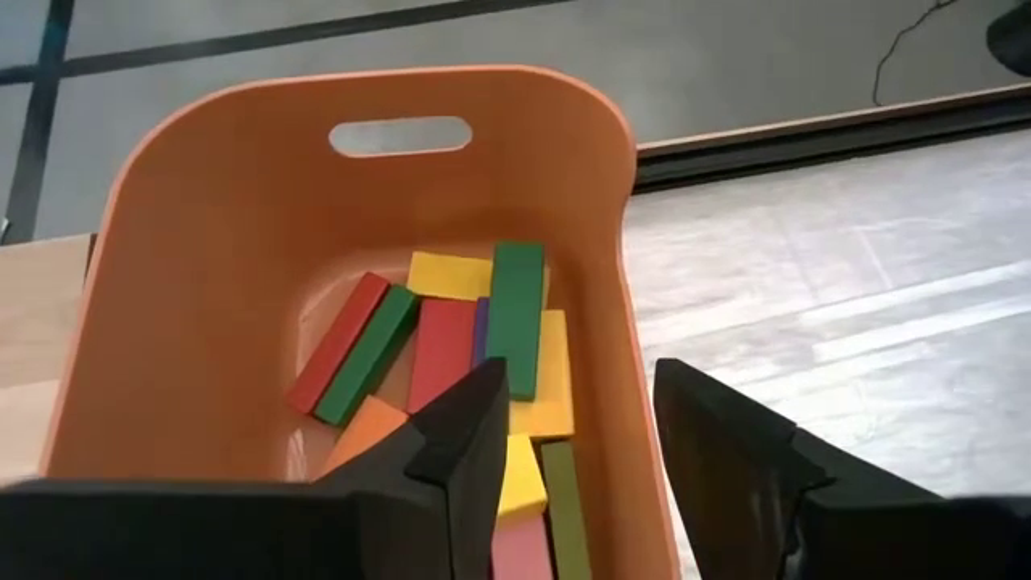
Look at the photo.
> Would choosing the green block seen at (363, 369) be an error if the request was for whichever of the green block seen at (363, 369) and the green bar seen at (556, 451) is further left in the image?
No
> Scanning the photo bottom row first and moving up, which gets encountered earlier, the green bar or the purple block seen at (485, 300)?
The green bar
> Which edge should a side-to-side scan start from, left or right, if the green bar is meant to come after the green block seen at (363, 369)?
Left
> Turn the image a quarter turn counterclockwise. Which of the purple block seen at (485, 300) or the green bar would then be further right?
The green bar
